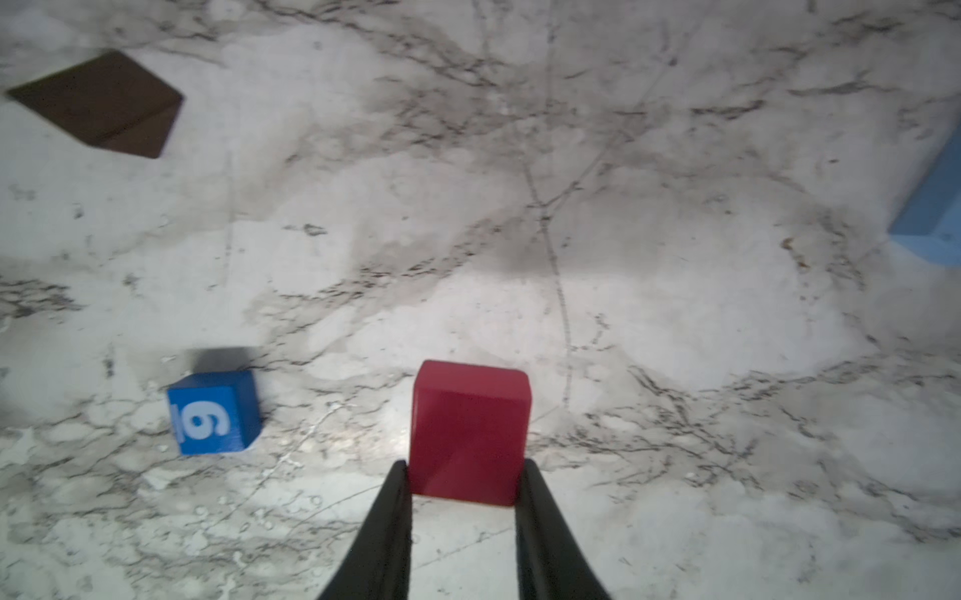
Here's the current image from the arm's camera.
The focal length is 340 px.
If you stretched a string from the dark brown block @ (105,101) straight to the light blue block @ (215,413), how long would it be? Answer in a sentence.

That's roughly 119 mm.

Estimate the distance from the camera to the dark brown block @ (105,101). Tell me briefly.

122 mm from the camera.

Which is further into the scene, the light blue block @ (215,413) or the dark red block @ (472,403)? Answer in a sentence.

It's the light blue block.

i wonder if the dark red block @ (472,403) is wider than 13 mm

yes

